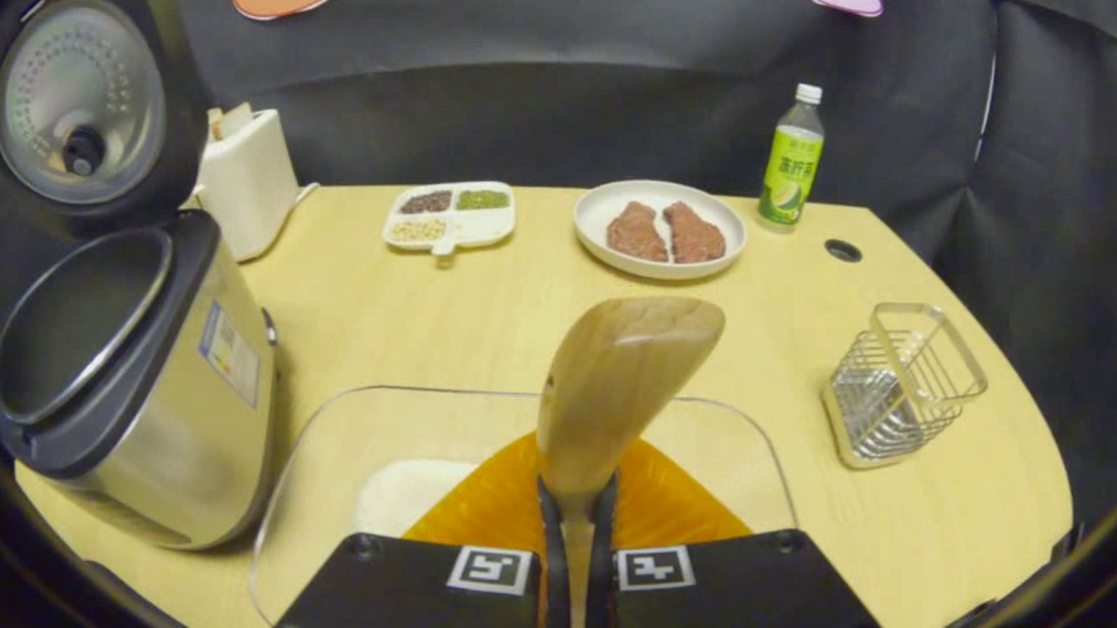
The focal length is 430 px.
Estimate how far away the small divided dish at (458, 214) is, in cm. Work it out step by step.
Physical span: about 16.2 cm
Edges: (385, 224), (514, 214)
Span in the image = sqrt((514 - 385)^2 + (224 - 214)^2) = 129 px
Depth = focal length * physical span / span in the image = 430 * 16.2 / 129 = 54.0 cm
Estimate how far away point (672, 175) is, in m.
0.714
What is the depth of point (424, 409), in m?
0.289
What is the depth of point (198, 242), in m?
0.185
